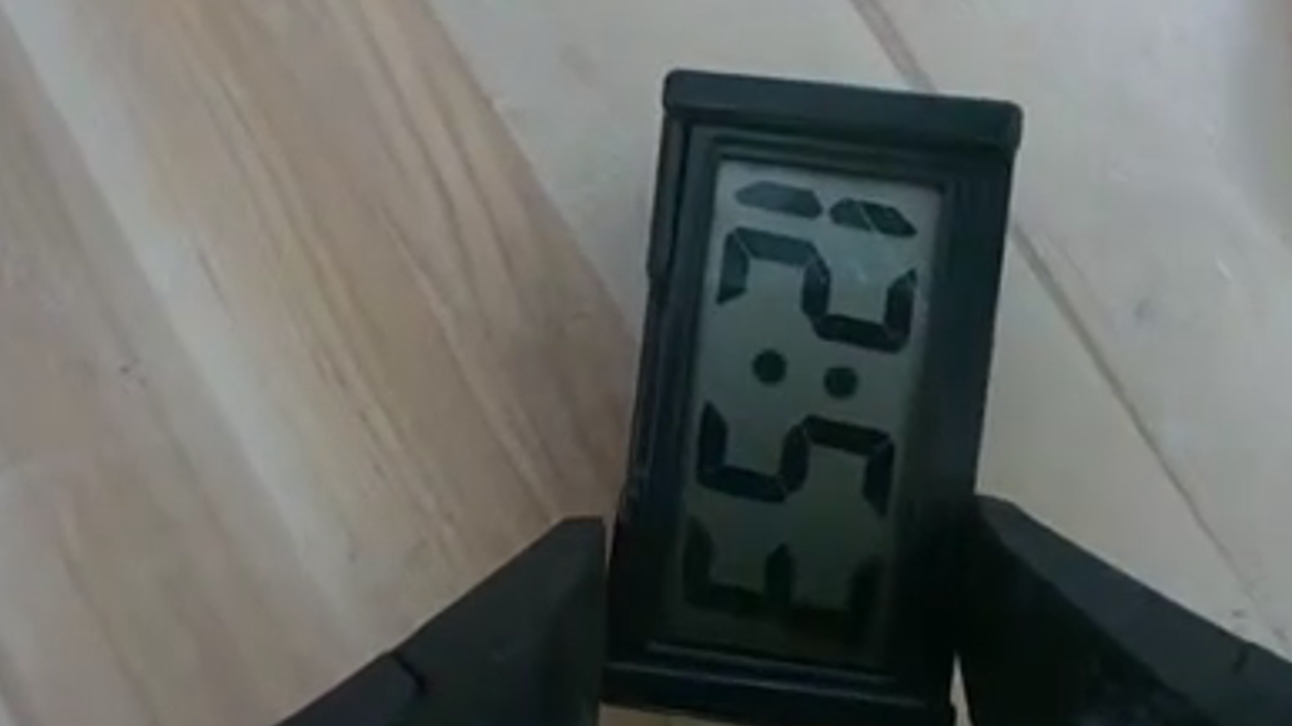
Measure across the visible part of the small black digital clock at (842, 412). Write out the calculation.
Actual span ≈ 3.4 cm
Endpoints: (637, 390), (980, 428)
Apparent span = √((980 − 637)² + (428 − 390)²) = 345 px
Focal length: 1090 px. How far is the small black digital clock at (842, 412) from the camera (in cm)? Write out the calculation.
Distance = focal length × actual span / apparent span = 1090 × 3.4 / 345 = 10.7 cm
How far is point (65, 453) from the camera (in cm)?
11.8
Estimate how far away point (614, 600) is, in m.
0.10
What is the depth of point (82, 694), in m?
0.11
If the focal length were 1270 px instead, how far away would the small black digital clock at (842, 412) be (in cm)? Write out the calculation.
Distance = focal length × actual span / apparent span = 1270 × 3.4 / 345 = 12.5 cm
